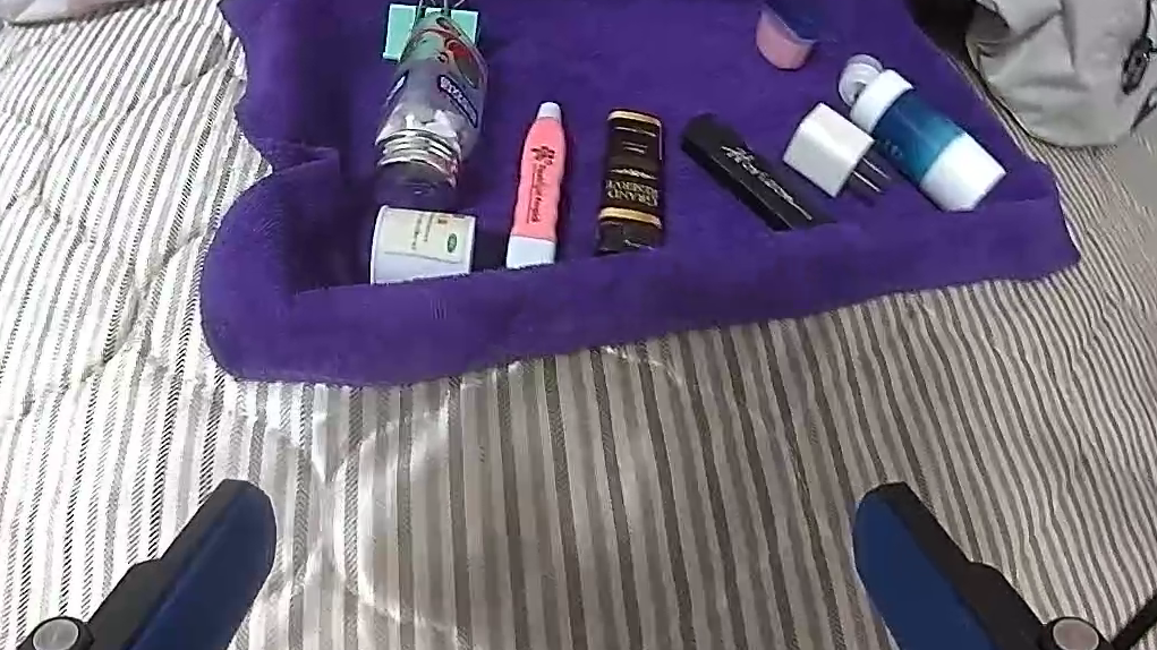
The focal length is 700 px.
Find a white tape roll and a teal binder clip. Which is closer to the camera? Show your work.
White tape roll: pixel (419, 244), depth ~ 21.0 cm
Teal binder clip: pixel (437, 11), depth ~ 26.4 cm
Depths: 21.0 < 26.4
Answer: white tape roll
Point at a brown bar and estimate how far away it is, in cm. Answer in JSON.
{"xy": [632, 181], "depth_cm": 26.0}
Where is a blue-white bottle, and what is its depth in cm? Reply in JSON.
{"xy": [926, 139], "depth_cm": 27.9}
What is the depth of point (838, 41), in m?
0.362
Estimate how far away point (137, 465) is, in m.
0.185
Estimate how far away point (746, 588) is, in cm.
19.0
